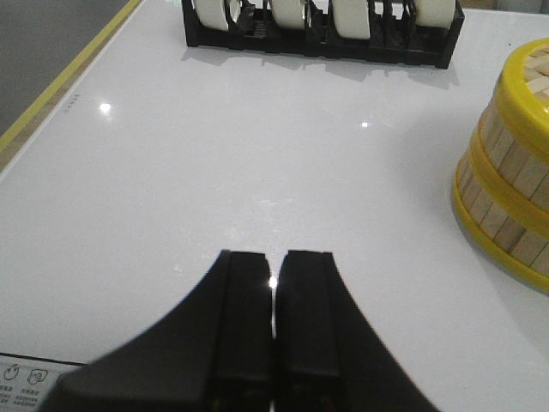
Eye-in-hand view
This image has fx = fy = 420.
the spot at pixel (351, 258) further than 20 cm from cam
Reply YES or NO.
Answer: YES
So how far away from us is the spot at pixel (218, 281) in this picture? No need to be exact. Use a full sentence.
Answer: The distance from the camera to the spot at pixel (218, 281) comes out to 10 cm.
Which is the more faraway one, the spot at pixel (279, 353) or the spot at pixel (474, 257)? Use a full sentence.
Answer: Of the spot at pixel (279, 353) and the spot at pixel (474, 257), the more distant from the viewpoint is the spot at pixel (474, 257).
